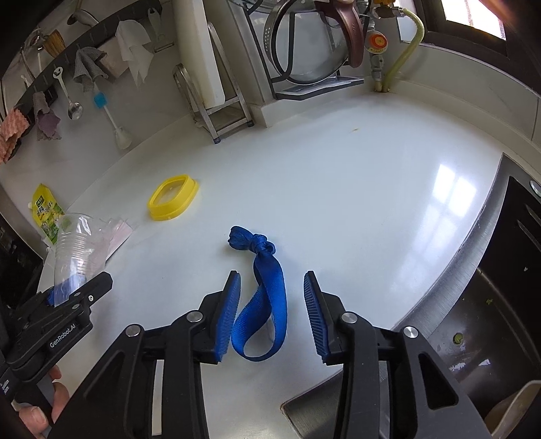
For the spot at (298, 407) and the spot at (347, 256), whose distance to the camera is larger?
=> spot at (347, 256)
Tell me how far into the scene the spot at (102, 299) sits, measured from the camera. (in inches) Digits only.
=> 7.2
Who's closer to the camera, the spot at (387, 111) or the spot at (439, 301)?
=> spot at (439, 301)
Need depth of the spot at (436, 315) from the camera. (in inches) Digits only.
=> 3.8
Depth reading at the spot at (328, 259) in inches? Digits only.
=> 5.8
